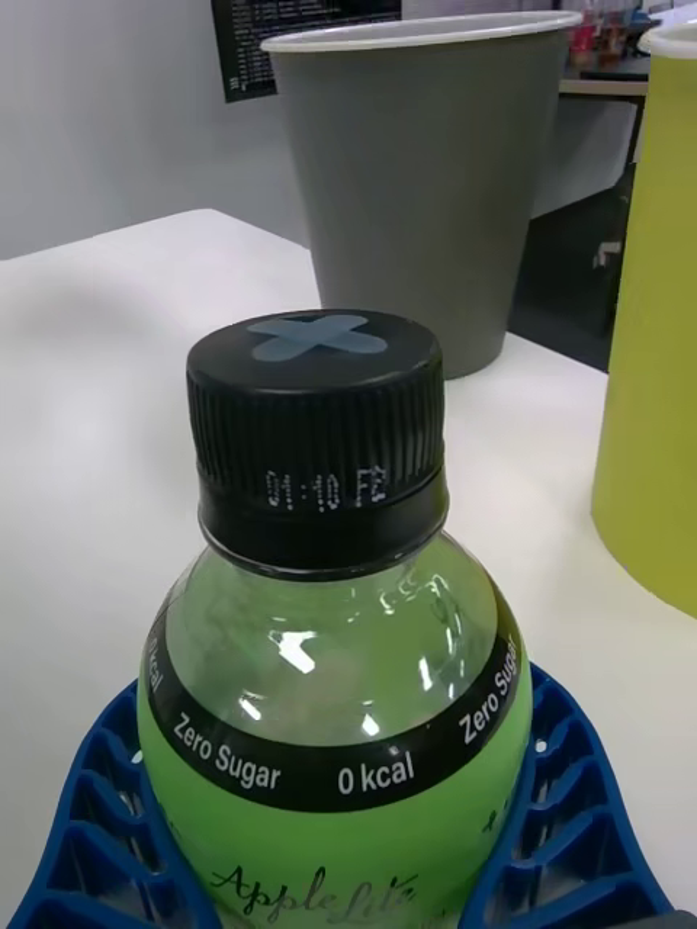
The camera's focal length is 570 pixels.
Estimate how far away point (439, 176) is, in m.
0.348
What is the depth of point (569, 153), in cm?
279.7
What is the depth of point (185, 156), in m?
1.658
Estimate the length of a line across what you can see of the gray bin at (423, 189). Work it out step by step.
Physical size ≈ 28.8 cm
Edge pixels: (419, 18), (458, 378)
Size in the image = √((458 − 419)² + (378 − 18)²) = 362 px
